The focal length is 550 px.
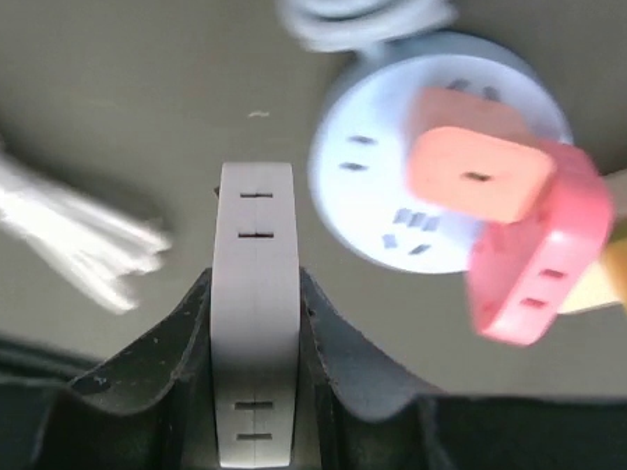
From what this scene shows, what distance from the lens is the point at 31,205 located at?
0.26 meters

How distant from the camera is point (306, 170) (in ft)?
0.87

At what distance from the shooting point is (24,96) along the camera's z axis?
26.1 cm

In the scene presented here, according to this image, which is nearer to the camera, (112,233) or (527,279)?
(527,279)

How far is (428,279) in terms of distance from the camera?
0.29 m

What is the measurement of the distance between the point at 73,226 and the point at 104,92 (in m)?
0.07

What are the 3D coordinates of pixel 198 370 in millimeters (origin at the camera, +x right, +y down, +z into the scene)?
(-17, 20, 82)

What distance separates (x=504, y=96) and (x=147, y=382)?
0.18 m

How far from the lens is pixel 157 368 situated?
80 millimetres

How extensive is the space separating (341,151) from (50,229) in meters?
0.15

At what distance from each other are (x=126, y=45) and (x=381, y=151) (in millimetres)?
127

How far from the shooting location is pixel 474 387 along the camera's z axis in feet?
1.08

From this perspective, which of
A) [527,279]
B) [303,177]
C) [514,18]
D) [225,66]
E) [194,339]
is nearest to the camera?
[194,339]

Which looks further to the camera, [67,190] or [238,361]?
[67,190]

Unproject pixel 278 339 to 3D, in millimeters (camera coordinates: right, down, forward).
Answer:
(-6, 19, 100)

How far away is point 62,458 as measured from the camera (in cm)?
3.2

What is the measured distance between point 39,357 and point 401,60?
12.63 inches

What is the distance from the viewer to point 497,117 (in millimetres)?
186

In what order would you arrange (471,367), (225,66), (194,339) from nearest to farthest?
(194,339), (225,66), (471,367)

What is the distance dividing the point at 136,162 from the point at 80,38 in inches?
2.58

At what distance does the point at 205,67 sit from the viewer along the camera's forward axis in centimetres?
24.2

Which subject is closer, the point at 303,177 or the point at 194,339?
the point at 194,339

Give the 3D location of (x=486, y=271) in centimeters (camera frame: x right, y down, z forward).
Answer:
(6.4, 1.3, 21.0)
